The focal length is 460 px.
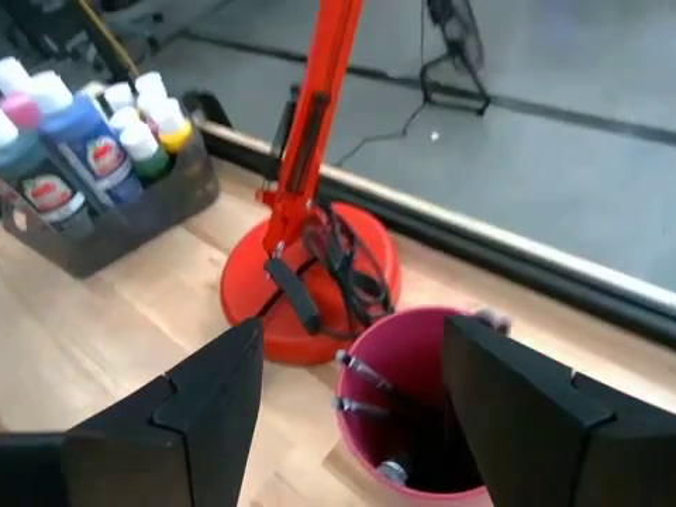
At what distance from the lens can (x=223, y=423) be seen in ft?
0.234

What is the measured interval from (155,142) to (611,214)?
4.503 feet

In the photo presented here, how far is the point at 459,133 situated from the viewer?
1.741 meters

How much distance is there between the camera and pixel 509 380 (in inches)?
3.05

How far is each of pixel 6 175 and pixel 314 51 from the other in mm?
270

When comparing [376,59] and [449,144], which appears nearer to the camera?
[449,144]

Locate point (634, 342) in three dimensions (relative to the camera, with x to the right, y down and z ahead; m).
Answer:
(0.190, 0.057, 0.300)

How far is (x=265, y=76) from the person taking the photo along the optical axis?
90.82 inches

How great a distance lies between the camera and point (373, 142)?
1817mm

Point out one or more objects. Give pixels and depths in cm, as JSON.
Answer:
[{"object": "dark red cup", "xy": [423, 421], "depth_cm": 22.6}, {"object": "grey bin", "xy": [126, 224], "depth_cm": 43.3}]

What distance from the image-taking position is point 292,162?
1.011 feet

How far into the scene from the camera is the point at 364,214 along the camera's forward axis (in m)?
0.387

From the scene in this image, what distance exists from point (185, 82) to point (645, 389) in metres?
2.619

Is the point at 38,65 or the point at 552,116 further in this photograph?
the point at 38,65

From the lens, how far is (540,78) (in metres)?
1.847

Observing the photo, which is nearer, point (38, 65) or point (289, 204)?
point (289, 204)

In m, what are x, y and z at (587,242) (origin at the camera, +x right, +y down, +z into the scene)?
(0.715, -0.030, 1.338)

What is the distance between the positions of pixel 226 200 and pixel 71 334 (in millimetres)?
194
